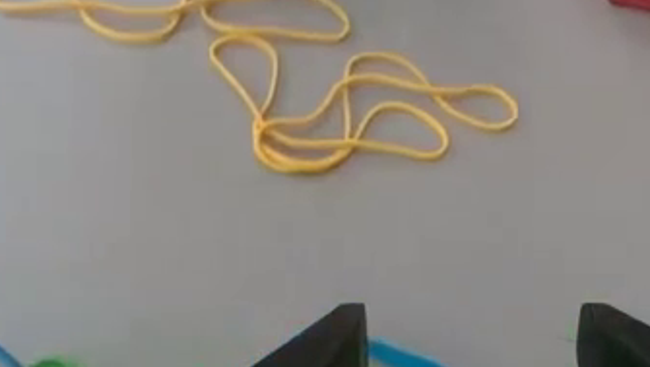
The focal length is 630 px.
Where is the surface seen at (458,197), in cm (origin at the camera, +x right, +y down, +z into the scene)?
(5.6, 0.6, 25.7)

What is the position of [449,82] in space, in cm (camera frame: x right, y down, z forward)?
(6.1, -4.9, 30.7)

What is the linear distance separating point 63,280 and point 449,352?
12.6cm

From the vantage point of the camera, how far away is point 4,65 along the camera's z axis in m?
0.27

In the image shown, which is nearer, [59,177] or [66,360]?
[66,360]

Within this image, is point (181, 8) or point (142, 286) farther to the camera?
point (181, 8)

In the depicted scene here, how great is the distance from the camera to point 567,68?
0.33 meters

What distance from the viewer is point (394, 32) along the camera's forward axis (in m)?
0.33

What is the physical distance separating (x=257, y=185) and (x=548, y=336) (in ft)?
0.40

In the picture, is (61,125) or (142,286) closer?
(142,286)

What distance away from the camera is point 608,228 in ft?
0.85

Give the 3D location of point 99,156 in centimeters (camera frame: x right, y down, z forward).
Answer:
(-8.0, -0.9, 24.2)

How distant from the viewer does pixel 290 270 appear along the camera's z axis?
22.1 centimetres

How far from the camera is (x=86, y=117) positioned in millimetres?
254

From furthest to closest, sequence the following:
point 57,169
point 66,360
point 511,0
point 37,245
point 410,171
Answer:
point 511,0
point 410,171
point 57,169
point 37,245
point 66,360

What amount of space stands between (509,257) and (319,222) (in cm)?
7.5

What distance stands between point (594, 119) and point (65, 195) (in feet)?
0.79

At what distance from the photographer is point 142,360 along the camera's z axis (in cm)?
19.2

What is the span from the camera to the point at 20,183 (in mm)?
229

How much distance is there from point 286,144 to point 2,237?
0.337 ft

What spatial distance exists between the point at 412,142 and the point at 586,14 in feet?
0.60

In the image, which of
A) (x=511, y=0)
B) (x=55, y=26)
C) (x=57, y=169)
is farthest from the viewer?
(x=511, y=0)

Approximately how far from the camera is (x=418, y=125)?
28.2cm
